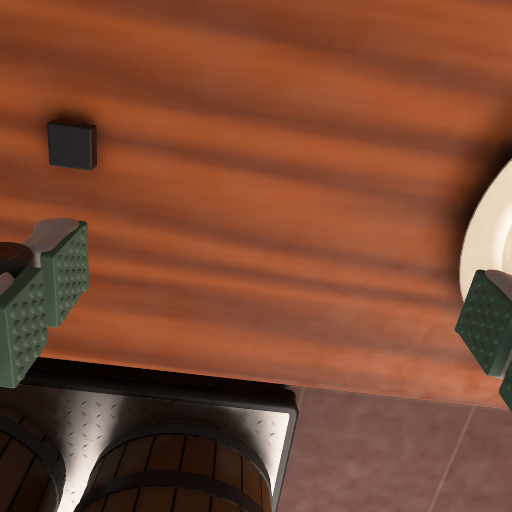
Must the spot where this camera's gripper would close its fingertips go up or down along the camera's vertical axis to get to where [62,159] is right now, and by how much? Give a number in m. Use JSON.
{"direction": "up", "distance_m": 0.081}

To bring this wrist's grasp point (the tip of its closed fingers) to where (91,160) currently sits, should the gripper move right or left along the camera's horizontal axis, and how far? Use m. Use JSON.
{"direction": "left", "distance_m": 0.135}

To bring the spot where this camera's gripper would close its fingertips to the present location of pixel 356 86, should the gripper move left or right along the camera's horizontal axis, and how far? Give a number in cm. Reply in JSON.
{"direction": "right", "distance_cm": 6.8}

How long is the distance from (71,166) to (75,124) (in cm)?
3.2

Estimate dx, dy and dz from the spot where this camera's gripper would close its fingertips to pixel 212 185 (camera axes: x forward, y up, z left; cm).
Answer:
(25.0, 6.4, 4.3)

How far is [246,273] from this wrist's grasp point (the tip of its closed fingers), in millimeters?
285

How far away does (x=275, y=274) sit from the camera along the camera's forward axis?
434 mm

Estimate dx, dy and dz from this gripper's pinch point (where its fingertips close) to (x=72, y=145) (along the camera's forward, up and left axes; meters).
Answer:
(0.223, 0.091, 0.148)

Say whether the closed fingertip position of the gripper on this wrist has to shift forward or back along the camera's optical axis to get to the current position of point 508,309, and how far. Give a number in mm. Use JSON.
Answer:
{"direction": "back", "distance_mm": 21}

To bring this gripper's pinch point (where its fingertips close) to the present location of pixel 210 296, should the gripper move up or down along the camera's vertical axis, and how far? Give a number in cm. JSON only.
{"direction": "down", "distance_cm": 3.1}

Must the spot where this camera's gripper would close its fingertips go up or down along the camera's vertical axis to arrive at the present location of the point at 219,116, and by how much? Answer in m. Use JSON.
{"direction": "up", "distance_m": 0.114}

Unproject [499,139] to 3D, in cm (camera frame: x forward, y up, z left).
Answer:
(38.0, 9.1, -19.1)

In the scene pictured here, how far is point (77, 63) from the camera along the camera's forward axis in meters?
0.359

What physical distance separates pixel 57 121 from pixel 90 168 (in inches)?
1.64

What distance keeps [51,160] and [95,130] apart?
4.2 cm

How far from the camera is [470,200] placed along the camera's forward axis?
402 millimetres

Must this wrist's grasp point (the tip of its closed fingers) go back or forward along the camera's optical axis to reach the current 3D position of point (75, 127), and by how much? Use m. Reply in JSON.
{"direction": "forward", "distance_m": 0.217}

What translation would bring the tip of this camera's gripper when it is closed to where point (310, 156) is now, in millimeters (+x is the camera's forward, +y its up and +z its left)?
(238, 86, -36)

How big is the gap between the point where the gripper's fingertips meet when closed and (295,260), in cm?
28.0

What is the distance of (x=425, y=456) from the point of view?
1.192 m
